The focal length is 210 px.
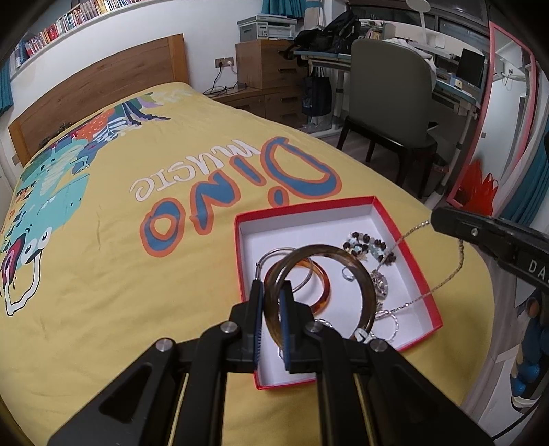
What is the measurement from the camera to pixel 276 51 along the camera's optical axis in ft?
3.748

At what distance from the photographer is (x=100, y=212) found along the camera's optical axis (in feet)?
1.075

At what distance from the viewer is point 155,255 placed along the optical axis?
0.263 metres

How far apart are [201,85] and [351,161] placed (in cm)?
160.5

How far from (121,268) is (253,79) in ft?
5.511

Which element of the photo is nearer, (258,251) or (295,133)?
(258,251)

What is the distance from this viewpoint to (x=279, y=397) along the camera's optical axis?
15.9cm

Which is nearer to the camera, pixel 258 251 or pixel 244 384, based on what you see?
pixel 244 384

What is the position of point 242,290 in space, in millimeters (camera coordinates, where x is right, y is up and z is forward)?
(-30, -60, 207)

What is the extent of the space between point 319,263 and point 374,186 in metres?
0.218

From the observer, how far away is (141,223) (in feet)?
0.990

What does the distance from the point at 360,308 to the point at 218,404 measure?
21.3 centimetres

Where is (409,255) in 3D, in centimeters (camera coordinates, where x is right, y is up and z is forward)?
(17.0, -2.9, 22.0)

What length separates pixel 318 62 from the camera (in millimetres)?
1033

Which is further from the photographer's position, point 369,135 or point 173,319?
point 369,135

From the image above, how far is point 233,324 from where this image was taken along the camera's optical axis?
79mm

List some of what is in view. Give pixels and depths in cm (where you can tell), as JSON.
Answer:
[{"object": "necklace chain", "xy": [408, 233]}, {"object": "brown bangle", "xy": [363, 284]}, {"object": "bedspread", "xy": [137, 274], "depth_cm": 24.0}]

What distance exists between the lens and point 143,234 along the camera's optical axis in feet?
0.941
